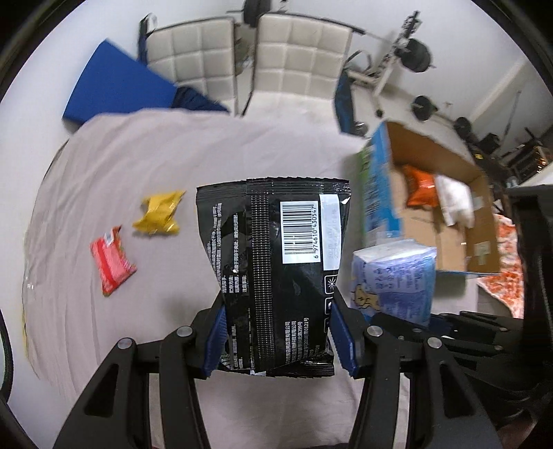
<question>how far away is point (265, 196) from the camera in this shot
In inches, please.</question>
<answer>3.7</answer>
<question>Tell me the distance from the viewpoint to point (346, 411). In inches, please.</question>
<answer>11.1</answer>
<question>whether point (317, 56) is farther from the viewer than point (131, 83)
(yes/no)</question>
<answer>yes</answer>
